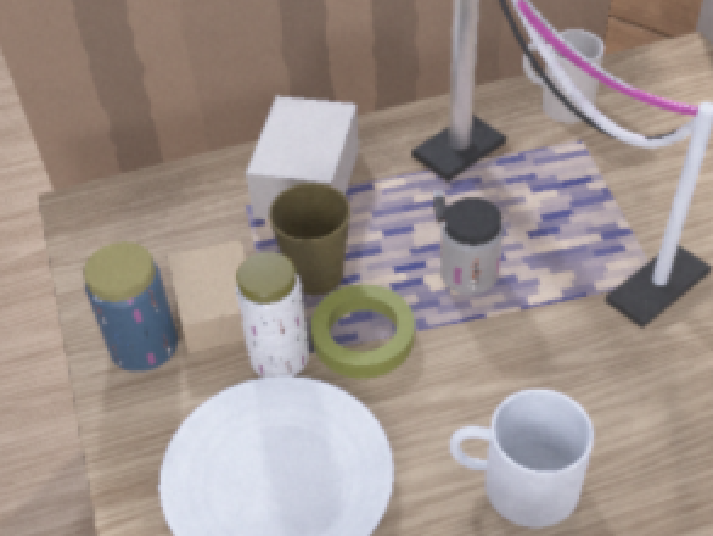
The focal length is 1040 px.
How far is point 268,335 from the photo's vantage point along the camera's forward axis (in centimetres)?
104.6

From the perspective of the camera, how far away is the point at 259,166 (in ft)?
4.013

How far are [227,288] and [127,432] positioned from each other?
18.7 cm

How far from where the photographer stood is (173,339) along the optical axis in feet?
3.694

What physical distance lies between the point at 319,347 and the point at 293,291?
0.102 m

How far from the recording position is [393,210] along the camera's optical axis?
1271mm

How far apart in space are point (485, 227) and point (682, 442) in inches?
11.64

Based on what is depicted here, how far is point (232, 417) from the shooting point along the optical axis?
1068mm

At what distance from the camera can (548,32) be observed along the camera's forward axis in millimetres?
1095

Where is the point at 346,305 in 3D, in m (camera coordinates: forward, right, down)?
(1.156, -0.011, 0.042)

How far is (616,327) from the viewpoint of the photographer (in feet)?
3.739

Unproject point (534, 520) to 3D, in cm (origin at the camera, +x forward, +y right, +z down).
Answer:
(97.5, 16.7, 23.7)

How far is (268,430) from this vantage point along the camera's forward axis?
1065 millimetres

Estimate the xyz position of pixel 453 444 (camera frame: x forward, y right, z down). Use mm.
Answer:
(979, 92, 166)

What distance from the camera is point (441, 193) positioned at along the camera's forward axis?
1276 millimetres
